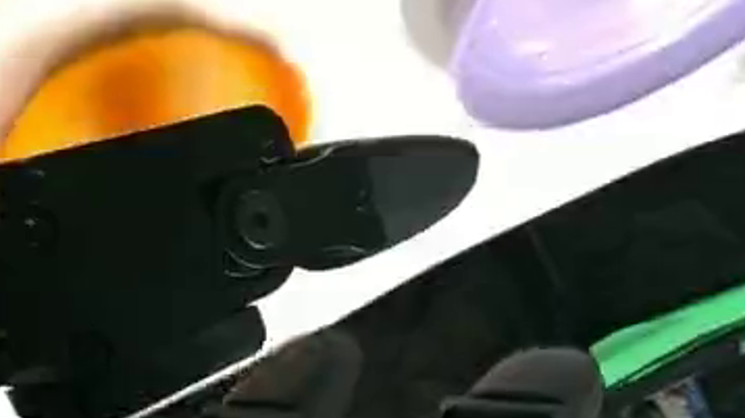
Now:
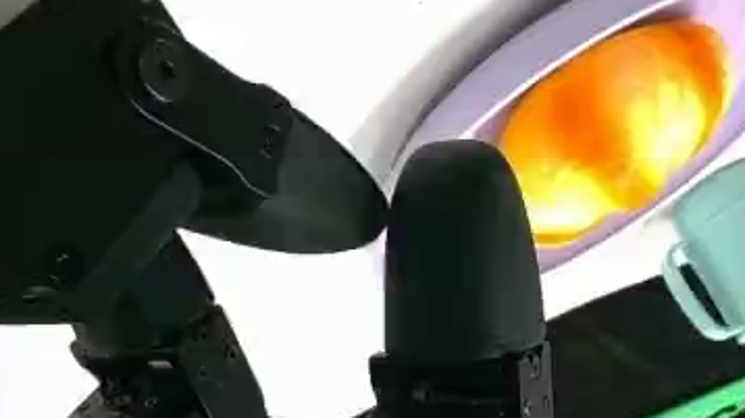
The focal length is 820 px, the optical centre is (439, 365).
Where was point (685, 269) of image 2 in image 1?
out of view
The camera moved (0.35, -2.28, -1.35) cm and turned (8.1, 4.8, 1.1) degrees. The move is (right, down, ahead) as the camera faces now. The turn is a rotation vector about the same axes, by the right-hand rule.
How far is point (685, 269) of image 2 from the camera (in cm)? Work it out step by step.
Match in image 1: out of view, so can't triangulate
Estimated depth ≈ 56.4 cm
